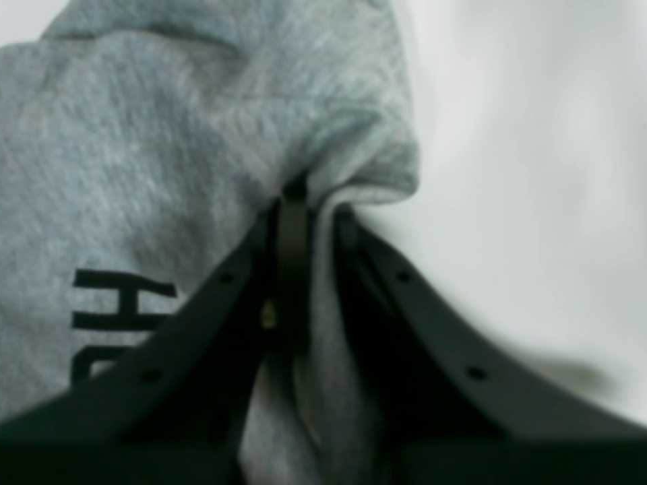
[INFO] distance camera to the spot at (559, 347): 106 millimetres
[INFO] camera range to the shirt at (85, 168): 118 millimetres
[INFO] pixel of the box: Not in frame
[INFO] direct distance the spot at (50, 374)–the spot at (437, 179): 145 millimetres
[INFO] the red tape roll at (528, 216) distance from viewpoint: Red tape roll not visible
